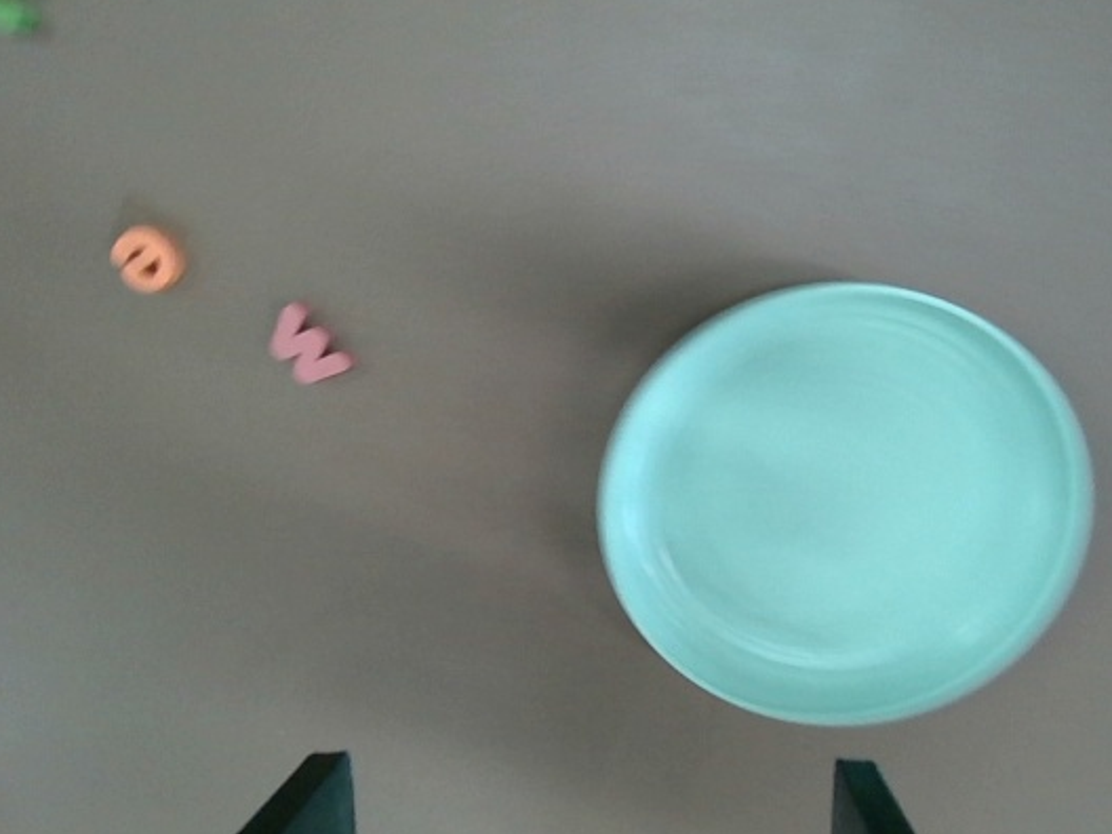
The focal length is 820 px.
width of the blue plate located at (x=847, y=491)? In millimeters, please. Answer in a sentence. The width of the blue plate located at (x=847, y=491) is 200 mm.
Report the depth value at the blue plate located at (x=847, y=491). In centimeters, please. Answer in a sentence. The depth of the blue plate located at (x=847, y=491) is 35.6 cm.
